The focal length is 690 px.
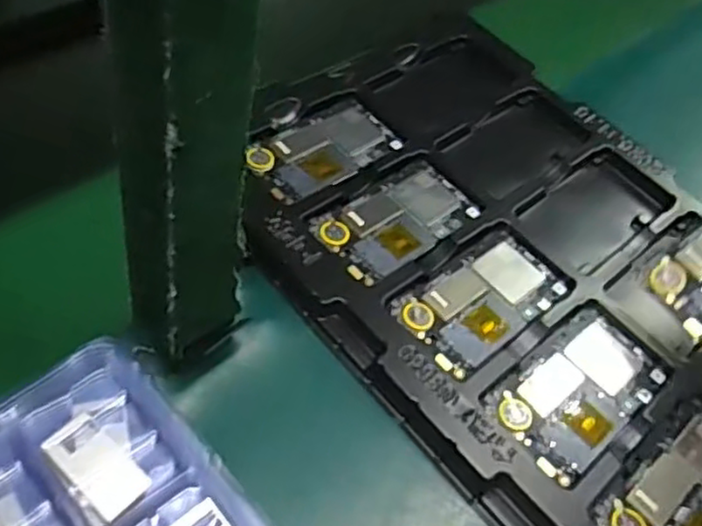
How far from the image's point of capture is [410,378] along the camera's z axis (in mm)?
418

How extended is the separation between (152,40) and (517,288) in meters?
0.330

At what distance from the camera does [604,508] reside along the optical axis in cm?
40.4

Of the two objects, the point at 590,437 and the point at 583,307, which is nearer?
the point at 590,437

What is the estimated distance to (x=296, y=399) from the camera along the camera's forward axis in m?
0.420

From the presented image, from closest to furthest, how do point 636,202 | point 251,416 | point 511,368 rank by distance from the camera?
point 251,416 → point 511,368 → point 636,202

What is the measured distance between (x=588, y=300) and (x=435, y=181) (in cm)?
14.0

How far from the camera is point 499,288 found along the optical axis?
48.4 centimetres

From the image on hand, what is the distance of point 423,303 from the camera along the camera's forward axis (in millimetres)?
461

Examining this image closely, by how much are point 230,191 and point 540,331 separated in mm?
254

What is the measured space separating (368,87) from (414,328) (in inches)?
9.17

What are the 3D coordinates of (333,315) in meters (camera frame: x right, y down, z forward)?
(-0.012, 0.034, 0.449)

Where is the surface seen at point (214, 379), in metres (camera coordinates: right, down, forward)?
(-0.081, 0.069, 0.405)

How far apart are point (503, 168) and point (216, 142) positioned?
334 mm

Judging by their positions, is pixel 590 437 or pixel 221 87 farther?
pixel 590 437

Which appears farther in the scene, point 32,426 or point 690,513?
point 690,513

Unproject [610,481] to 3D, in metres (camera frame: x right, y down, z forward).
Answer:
(0.150, 0.127, 0.415)

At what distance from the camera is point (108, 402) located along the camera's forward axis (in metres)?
0.292

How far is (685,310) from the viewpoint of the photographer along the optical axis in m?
0.456

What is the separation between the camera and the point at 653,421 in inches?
17.65

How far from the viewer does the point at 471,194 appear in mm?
532

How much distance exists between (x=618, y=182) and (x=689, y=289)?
162 millimetres

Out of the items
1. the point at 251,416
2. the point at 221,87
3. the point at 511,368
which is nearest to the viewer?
the point at 221,87
